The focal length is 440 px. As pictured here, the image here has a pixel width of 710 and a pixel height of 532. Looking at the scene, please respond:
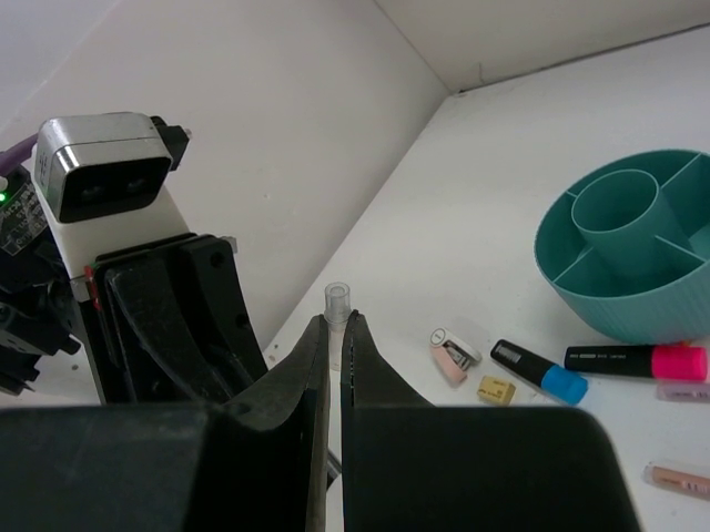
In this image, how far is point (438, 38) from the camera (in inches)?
34.73

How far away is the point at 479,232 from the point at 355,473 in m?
0.61

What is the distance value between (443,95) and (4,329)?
0.94m

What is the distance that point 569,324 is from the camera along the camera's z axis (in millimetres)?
428

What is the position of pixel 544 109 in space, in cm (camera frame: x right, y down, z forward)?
(29.2, -25.0, 67.9)

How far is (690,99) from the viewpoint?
0.49m

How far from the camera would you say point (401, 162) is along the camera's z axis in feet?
3.03

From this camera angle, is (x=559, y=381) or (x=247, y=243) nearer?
(x=559, y=381)

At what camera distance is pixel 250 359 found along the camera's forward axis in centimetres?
20.5

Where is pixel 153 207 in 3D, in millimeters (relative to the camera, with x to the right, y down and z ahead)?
(-97, -29, 209)

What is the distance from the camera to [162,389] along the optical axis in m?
0.20

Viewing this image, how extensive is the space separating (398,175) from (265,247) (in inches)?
12.02

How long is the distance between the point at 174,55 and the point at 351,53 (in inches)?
13.38

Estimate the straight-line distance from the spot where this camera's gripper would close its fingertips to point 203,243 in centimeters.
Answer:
9.5

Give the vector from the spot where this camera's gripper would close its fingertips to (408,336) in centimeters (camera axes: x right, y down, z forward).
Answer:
(7.4, 7.0, 43.4)

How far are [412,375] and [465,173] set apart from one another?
36.2cm

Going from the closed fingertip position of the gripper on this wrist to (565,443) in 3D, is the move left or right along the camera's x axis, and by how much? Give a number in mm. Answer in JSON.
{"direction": "right", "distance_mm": 20}

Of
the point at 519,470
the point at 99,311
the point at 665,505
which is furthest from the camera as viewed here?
the point at 665,505

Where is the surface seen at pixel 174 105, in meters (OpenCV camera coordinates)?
(-0.316, -0.283, 0.755)

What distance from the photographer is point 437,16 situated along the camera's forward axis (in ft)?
2.72

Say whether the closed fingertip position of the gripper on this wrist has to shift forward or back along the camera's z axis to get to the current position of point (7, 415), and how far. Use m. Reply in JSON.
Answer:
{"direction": "back", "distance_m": 0.115}

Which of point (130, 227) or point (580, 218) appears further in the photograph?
point (580, 218)

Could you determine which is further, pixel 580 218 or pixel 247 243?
pixel 247 243

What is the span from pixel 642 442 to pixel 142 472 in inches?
15.49

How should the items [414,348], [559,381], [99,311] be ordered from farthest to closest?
[414,348]
[559,381]
[99,311]

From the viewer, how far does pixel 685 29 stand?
57.6 centimetres

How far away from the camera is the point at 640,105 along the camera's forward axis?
0.54 metres
